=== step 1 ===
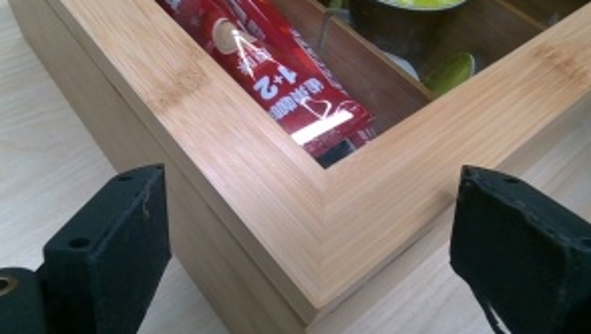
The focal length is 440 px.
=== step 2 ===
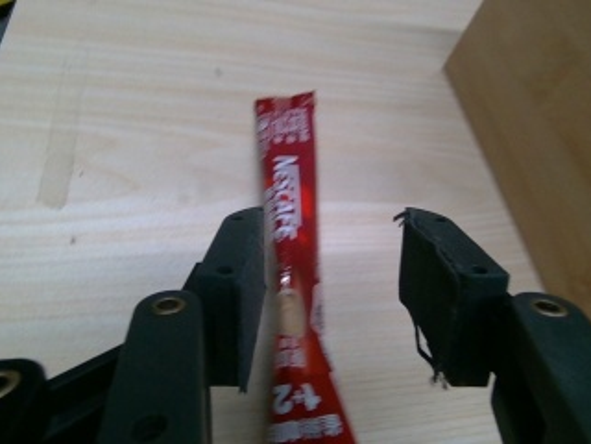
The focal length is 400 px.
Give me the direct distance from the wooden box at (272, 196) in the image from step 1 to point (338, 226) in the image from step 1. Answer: ~1.6 cm.
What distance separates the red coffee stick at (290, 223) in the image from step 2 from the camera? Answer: ~12.9 cm.
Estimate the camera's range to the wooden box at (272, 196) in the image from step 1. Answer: ~9.6 cm.
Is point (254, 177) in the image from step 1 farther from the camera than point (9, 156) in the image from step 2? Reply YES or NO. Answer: NO.
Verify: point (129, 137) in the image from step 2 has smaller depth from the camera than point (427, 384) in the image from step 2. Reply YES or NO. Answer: NO.
